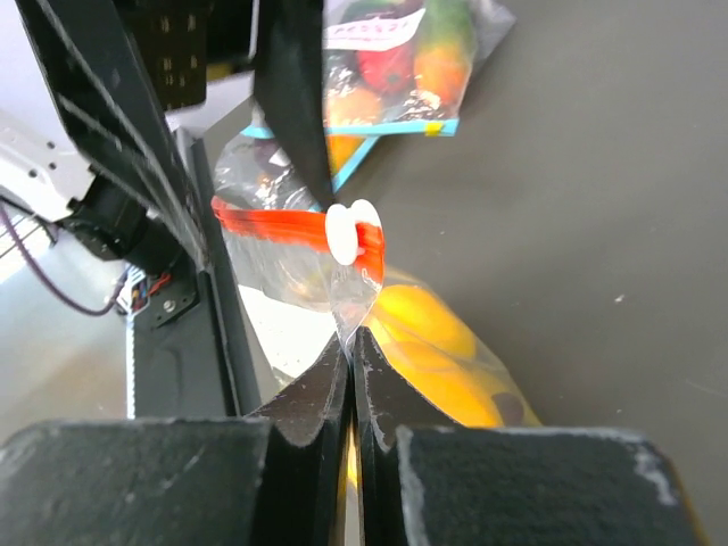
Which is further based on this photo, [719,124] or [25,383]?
[25,383]

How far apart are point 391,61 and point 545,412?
13.92 inches

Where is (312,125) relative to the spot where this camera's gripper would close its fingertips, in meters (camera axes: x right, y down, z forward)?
(-0.017, -0.080, 0.027)

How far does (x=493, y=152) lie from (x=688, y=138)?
0.153 meters

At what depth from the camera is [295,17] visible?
162mm

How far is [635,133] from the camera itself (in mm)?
364

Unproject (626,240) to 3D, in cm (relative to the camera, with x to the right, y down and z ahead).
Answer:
(19.4, -2.7, 32.7)

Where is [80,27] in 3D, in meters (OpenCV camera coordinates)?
(-0.081, -0.071, 0.126)

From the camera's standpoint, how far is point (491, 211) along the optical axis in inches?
15.57

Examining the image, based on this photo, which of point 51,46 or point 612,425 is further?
point 612,425

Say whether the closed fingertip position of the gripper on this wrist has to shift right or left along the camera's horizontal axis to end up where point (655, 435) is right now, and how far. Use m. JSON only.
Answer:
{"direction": "right", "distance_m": 0.180}

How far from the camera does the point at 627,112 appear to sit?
37.6 cm

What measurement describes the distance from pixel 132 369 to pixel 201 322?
108 millimetres

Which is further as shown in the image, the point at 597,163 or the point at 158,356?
the point at 158,356

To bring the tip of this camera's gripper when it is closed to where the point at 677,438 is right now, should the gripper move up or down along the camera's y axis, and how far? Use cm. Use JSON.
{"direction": "down", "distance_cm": 7.5}

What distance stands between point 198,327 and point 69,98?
1.225 ft

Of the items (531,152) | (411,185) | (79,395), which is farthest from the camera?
(79,395)

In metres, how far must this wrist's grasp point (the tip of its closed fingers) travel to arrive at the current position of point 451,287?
0.244

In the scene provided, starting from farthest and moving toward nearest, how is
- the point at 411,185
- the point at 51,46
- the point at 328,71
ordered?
the point at 328,71
the point at 411,185
the point at 51,46

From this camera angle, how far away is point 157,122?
0.144m

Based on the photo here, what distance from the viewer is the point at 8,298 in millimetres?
777

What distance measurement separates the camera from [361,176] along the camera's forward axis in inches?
19.55

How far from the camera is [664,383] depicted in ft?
0.904

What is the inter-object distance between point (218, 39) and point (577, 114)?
13.09 inches

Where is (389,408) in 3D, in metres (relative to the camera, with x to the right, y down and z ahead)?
(0.005, 0.024, 0.083)

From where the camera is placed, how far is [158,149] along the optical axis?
0.476 feet

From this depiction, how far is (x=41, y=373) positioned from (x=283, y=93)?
0.634m
